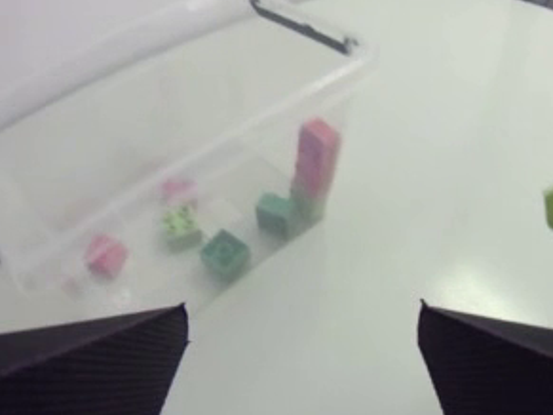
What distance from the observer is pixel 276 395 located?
0.308 m

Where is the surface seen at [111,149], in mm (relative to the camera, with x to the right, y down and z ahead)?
(-151, -52, 371)

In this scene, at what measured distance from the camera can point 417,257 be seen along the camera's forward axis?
37.8 centimetres

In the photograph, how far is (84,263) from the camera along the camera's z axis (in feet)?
0.641

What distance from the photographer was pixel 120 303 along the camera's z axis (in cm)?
26.5

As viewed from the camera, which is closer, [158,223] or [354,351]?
[158,223]

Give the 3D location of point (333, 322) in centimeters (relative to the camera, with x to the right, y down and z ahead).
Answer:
(4.6, 9.5, 34.4)

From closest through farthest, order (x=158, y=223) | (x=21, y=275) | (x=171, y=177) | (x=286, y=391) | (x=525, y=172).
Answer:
(x=21, y=275), (x=171, y=177), (x=158, y=223), (x=286, y=391), (x=525, y=172)

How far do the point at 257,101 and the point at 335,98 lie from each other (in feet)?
0.652

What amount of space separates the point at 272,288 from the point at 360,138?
8.42 inches

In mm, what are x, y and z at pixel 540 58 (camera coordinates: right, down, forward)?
(448, -256, 604)

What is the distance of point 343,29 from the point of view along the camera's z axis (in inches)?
12.26

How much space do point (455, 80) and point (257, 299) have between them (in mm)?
421

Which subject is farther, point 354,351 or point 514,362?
point 354,351

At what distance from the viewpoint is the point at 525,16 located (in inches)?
28.11

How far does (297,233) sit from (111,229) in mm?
220

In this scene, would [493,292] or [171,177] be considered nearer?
[171,177]

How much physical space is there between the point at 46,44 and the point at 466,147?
58.4cm

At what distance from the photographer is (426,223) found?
1.317 feet

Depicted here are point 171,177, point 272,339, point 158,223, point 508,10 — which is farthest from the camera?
point 508,10

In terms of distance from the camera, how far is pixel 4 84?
0.522m

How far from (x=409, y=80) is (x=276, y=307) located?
37.4 cm

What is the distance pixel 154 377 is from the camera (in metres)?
0.090
